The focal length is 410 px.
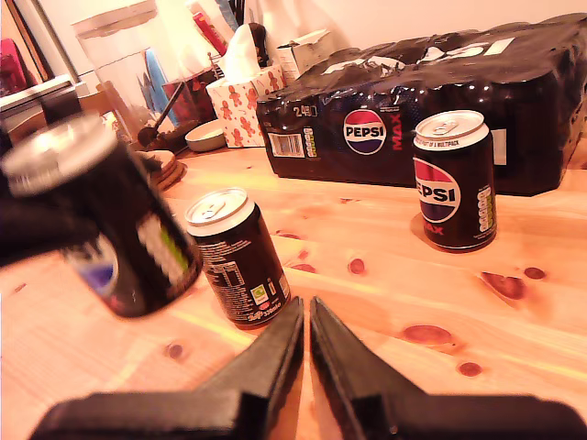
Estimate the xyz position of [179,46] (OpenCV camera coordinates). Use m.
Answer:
(-0.278, -0.406, 0.962)

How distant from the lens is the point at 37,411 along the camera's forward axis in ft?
1.190

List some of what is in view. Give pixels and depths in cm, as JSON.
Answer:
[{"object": "held can", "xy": [111, 230], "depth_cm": 21.2}]

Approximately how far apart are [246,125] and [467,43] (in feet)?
1.310

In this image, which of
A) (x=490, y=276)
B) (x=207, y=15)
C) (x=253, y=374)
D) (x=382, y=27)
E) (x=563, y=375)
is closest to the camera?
(x=253, y=374)

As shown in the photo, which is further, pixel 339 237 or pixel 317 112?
pixel 317 112

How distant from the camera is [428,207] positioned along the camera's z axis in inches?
14.76

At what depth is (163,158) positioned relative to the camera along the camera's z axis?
79.0 centimetres

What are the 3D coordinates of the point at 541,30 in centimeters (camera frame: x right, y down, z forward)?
(28.6, -22.7, 49.1)

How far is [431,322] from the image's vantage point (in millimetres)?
325

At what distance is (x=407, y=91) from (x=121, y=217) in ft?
1.146

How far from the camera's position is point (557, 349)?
0.907 feet

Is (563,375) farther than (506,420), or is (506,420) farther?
(563,375)

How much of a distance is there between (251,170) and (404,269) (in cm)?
39.5

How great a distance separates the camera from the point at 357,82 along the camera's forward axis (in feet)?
1.684

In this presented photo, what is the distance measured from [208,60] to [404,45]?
1.733ft

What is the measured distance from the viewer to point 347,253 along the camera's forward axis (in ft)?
1.414

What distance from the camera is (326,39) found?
2.494 feet
